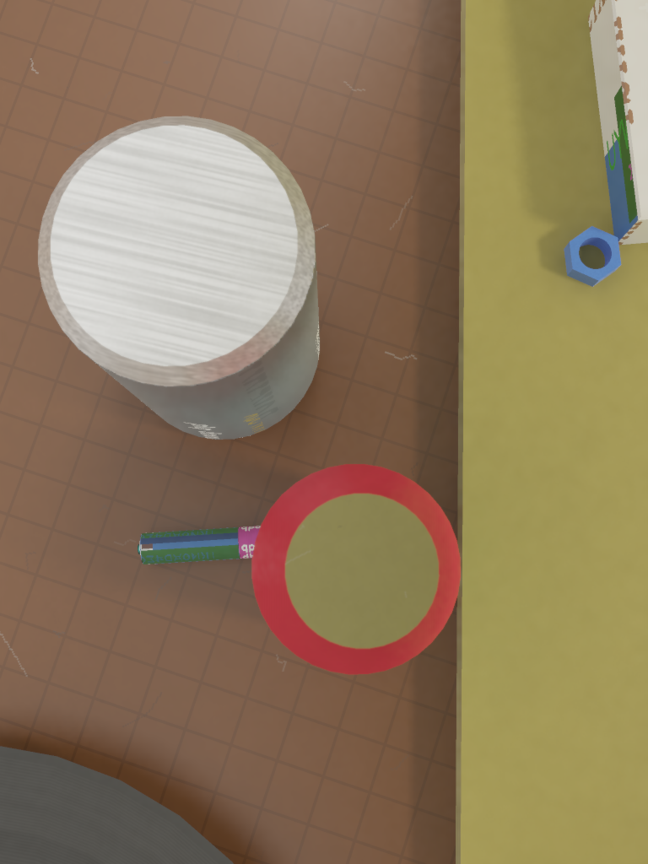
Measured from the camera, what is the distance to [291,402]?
1.142 ft

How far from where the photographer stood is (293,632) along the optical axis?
9.54 inches

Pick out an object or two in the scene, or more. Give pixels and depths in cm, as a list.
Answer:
- bottle (356,569): 20.9 cm
- nut (599,241): 35.6 cm

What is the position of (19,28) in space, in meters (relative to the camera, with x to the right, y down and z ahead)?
(-0.110, -0.145, 0.386)

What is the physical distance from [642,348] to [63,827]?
0.799ft

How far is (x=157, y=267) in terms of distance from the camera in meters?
0.25

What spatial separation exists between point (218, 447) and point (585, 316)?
13.2cm

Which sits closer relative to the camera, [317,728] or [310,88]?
[317,728]

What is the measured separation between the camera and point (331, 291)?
1.226 ft

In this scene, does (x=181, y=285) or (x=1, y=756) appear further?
(x=1, y=756)

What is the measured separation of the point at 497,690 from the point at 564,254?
0.15 meters

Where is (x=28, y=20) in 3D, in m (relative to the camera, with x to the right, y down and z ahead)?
(-0.107, -0.148, 0.386)

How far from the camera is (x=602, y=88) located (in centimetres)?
35.9

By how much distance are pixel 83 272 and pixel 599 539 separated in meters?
0.19

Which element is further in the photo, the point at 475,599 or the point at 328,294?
the point at 328,294

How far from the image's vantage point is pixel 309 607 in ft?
0.68

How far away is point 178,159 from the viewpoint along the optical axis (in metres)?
0.25

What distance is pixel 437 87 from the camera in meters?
0.38
